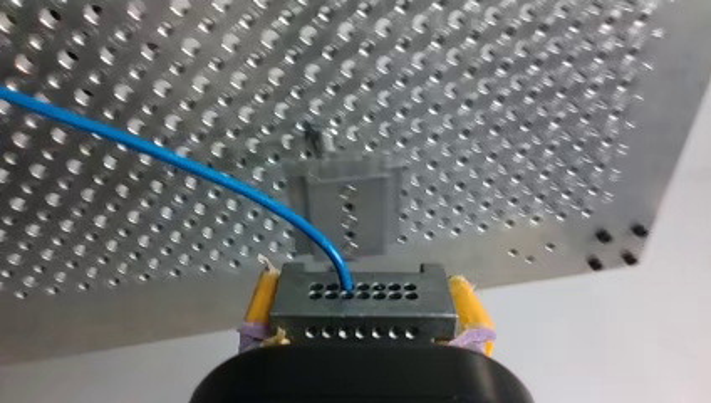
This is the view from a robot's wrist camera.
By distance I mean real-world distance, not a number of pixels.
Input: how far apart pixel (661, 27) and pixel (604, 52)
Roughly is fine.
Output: 34 millimeters
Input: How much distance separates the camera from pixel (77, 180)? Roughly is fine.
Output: 294 millimeters
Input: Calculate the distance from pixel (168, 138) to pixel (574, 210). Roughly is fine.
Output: 284 millimeters
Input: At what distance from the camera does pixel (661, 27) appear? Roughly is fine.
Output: 294 millimeters
